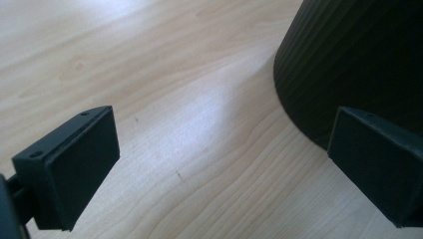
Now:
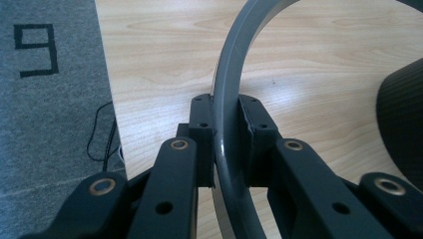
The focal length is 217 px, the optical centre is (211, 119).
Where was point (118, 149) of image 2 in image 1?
hidden
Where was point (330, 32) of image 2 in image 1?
[197, 27]
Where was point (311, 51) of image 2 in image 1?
[177, 60]
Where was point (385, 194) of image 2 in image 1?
on the gripper
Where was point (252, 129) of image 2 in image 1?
on the gripper
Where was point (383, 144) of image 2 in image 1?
[297, 128]
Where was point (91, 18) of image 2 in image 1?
hidden
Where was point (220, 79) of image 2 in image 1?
moved
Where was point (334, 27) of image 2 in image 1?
[200, 19]
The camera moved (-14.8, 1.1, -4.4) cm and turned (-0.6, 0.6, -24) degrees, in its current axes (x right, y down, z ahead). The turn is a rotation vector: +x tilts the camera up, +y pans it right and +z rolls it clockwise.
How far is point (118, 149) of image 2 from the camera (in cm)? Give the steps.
Same point in image 1: hidden, so can't triangulate
Estimated depth ≈ 78.0 cm
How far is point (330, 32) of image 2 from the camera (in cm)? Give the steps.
Same point in image 1: (197, 27)
Lens distortion: small
Corrected for the turn = (197, 27) rotated by (0.6, -0.6, 24) degrees = (234, 26)
Disparity in x = 234 - 330 = -96 px
Pixels from centre = 234 - 211 = 23 px
Depth = (focal length · move right - pixels from centre · move ahead) / disparity = (217 · (-14.8) - 23 · (-4.4)) / (-96) = (-3211.6 - (-101.2)) / (-96) = -3110.4 / (-96) = 32.4 cm
